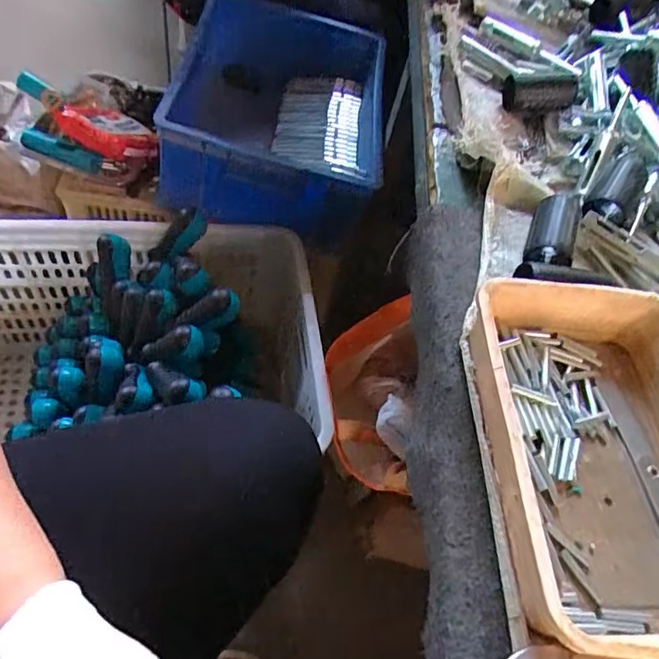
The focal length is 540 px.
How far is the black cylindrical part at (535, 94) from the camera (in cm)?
51.1
